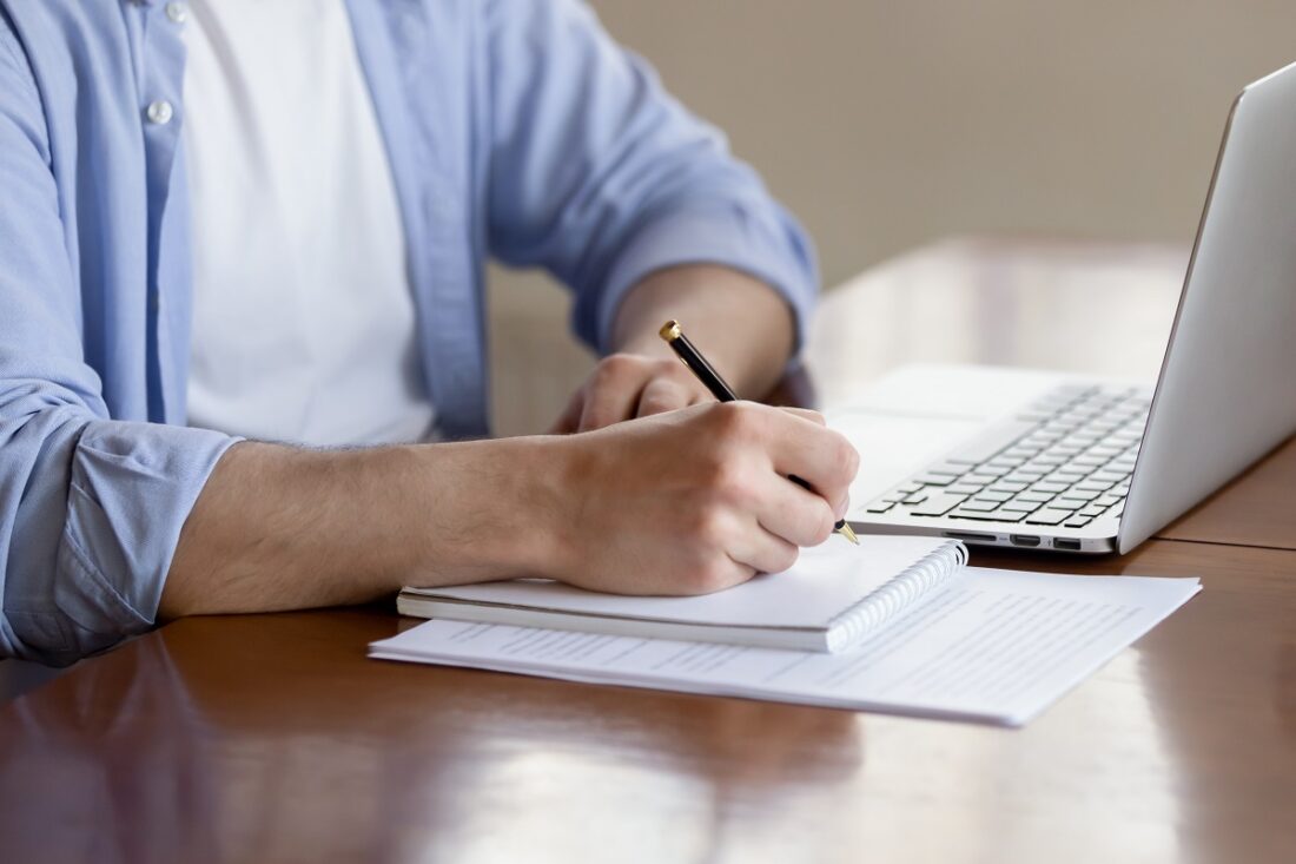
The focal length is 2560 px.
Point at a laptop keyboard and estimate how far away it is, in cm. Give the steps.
Position in the image: (1037, 463)
Endpoints: (868, 513), (1145, 422)
Size in pixels = sqrt((1145 - 868)**2 + (513 - 422)**2) = 292 px
Real size ~ 14.5 cm
Distance = focal length * real size / size in pixels = 2560 * 14.5 / 292 = 127.1 cm
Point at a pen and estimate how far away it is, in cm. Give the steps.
Position in the image: (725, 394)
Endpoints: (665, 323), (857, 543)
Size in pixels = sqrt((857 - 665)**2 + (543 - 323)**2) = 292 px
Real size ~ 13.5 cm
Distance = focal length * real size / size in pixels = 2560 * 13.5 / 292 = 118.4 cm
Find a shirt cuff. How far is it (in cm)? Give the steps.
Position in the image: (127, 521)
Endpoints: (78, 654), (164, 426)
Size in pixels = sqrt((164 - 78)**2 + (654 - 426)**2) = 244 px
Real size ~ 10.7 cm
Distance = focal length * real size / size in pixels = 2560 * 10.7 / 244 = 112.3 cm
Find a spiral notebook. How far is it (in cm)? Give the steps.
Position in the image: (735, 614)
Endpoints: (404, 614), (964, 564)
Size in pixels = sqrt((964 - 404)**2 + (614 - 564)**2) = 562 px
Real size ~ 23.5 cm
Distance = focal length * real size / size in pixels = 2560 * 23.5 / 562 = 107.0 cm
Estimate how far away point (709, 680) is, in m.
0.999
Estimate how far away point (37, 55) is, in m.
1.313
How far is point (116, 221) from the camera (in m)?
1.365
